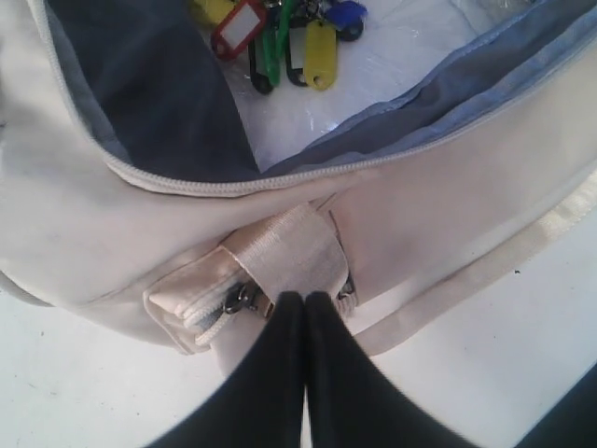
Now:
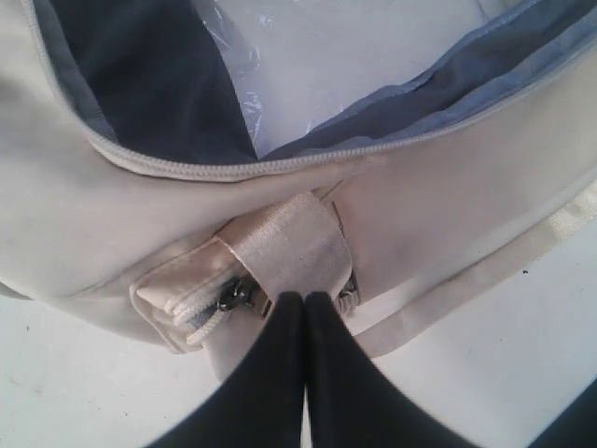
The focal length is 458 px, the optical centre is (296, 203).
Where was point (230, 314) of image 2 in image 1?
[235, 316]
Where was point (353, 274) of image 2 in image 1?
[349, 277]
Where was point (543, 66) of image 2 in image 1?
[521, 83]
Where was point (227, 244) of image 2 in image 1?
[231, 252]
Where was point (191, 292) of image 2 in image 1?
[199, 297]
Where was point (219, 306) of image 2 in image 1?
[225, 309]
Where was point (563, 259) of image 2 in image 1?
[553, 260]
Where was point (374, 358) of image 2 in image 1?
[373, 357]
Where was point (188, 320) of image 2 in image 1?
[197, 322]
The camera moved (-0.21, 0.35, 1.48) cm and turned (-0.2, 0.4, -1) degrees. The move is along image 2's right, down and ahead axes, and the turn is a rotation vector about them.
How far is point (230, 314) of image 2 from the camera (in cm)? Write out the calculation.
In image 1: (235, 316)
Lens distortion: small
With the camera's turn undone = (235, 316) rotated by (0.2, -0.4, 1) degrees = (230, 313)
Shift in y = 313 - 314 = -1 px, too small to triangulate
Estimated depth ≈ 16.9 cm
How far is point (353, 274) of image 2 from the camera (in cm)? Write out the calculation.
In image 1: (349, 277)
Lens distortion: small
With the camera's turn undone = (349, 277) rotated by (0.2, -0.4, 1) degrees = (344, 276)
Shift in x = 344 - 353 = -9 px, too small to triangulate
Estimated depth ≈ 23.1 cm
